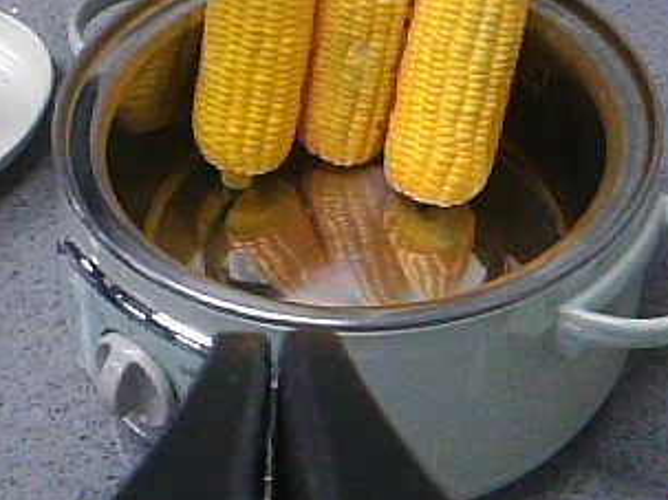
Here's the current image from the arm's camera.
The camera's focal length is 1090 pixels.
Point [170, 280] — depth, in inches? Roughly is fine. It's roughly 15 in from the lens.
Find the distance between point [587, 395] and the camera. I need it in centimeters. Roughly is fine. Roughly 43 cm.
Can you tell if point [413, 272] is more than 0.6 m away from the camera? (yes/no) No.
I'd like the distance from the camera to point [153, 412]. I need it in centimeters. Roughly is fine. Close to 40 cm.
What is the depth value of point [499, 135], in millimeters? Roughly 511 mm from the viewpoint.
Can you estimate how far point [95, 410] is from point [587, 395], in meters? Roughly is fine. Best guess: 0.21 m.
